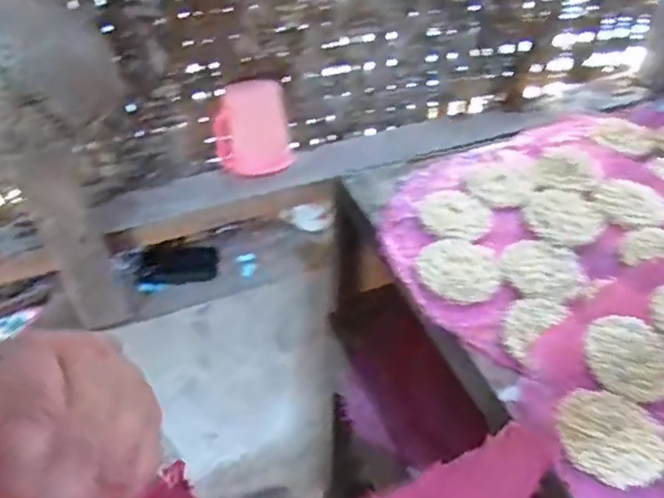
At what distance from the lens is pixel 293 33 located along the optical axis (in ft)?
2.725

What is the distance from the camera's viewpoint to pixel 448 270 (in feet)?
1.858

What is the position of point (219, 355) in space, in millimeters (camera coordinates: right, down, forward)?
(-173, 165, 937)

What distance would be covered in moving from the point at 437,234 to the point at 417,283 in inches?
3.12

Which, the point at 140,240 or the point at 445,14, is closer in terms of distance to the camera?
the point at 140,240

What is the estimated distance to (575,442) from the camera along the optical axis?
0.447 metres

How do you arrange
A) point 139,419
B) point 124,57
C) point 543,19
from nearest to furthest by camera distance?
point 139,419 → point 124,57 → point 543,19

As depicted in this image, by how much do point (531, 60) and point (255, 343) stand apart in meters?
0.649

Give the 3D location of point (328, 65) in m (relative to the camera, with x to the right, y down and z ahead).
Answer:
(-0.004, -0.267, 0.879)

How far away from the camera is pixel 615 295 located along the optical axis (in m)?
0.545

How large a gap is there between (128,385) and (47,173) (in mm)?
494

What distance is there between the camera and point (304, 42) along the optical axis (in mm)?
844

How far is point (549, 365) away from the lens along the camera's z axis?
50.2 centimetres

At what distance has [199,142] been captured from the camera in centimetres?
86.5

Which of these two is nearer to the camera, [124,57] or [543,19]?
[124,57]

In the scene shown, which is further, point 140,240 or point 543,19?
point 543,19

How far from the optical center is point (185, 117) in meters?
0.840

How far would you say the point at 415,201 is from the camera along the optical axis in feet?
2.134

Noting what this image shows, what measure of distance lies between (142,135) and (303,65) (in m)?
0.245

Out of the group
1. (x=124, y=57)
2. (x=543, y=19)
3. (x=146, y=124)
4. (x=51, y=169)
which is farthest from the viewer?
(x=543, y=19)

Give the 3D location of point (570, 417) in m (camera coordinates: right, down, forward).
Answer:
(0.187, 0.132, 0.465)

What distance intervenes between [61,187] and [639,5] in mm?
928

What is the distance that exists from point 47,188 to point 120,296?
0.194 m
